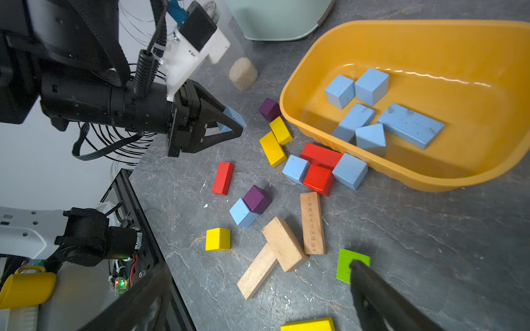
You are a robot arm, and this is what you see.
Prompt: Splitting the image with a vertical line between the blue cube at [372, 83] and the yellow block at [273, 149], is the yellow block at [273, 149] in the left or right part?
Response: left

Prompt: To push the blue cube at [372, 83] away from the yellow block at [273, 149], should I put my hand on the right or left side of the blue cube at [372, 83], as seen from the camera?
Response: left

